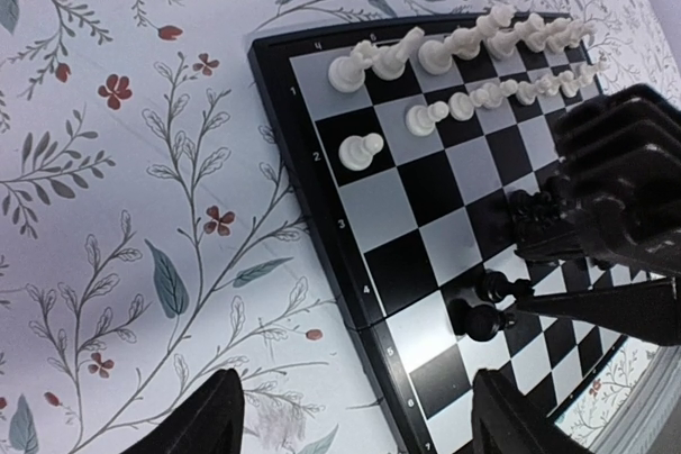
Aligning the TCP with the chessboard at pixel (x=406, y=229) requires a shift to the right.
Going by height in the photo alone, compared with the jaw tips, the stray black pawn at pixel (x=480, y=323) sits higher.
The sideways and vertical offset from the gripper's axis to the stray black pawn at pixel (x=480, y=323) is 6.1cm to the right and 4.5cm down.
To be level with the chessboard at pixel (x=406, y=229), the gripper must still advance 9.4cm.
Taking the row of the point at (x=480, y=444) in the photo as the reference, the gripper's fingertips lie above it.
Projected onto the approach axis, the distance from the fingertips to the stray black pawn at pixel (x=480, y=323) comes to 7.0cm.
